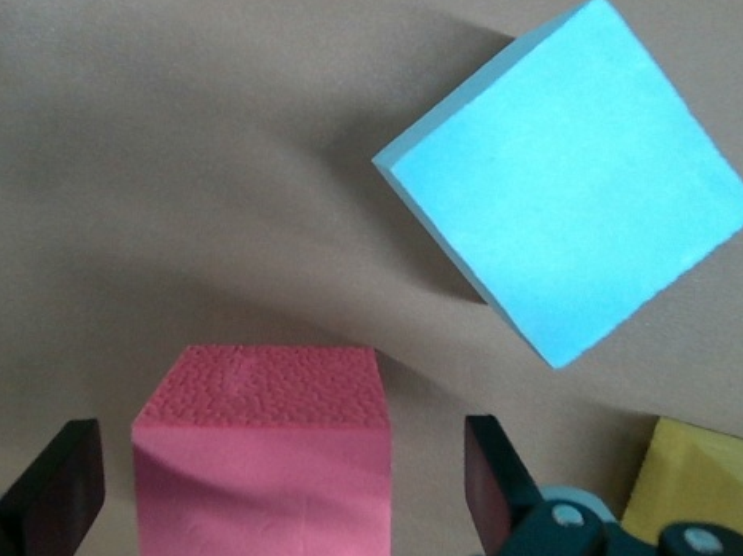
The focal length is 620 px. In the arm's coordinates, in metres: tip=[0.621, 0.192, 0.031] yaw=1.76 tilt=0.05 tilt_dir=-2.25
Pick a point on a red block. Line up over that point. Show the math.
Red block: at (260, 464)
Spot straight below the gripper: (285, 426)
Gap right in the picture ≈ -0.003 m
Gap up in the picture ≈ 0.003 m
Picture right, in the arm's axes = (cos(yaw), sin(yaw)) = (cos(1.76), sin(1.76)) = (-0.188, 0.982)
Picture up, in the arm's axes = (-sin(yaw), cos(yaw)) = (-0.982, -0.188)
Move = gap right × picture right + gap up × picture up = -0.003 × (-0.188, 0.982) + 0.003 × (-0.982, -0.188) = (-0.002, -0.004) m
Target = tip + move = (0.621, 0.192) + (-0.002, -0.004) = (0.619, 0.188) m
Length of the move = √((-0.002)² + (-0.004)²) = 0.004 m
Lined up before moving (within 0.02 m)? 0.004 < 0.02, so yes
